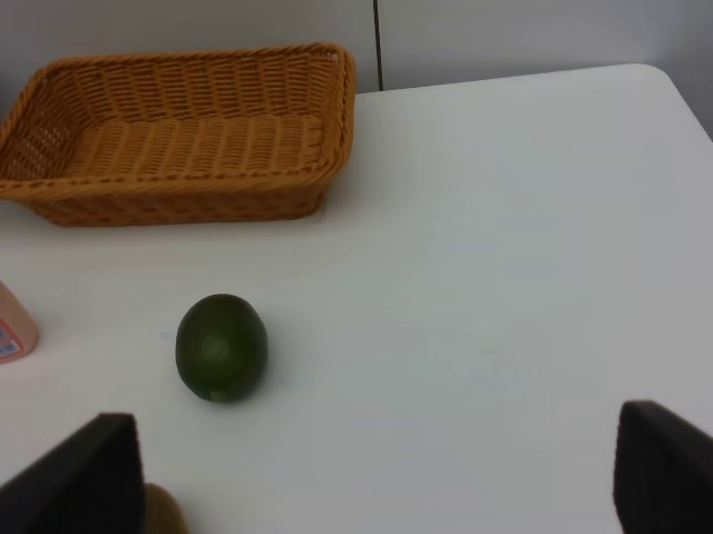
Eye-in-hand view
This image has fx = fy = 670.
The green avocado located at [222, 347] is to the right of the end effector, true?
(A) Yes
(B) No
B
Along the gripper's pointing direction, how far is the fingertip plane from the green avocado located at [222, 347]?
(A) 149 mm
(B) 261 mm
B
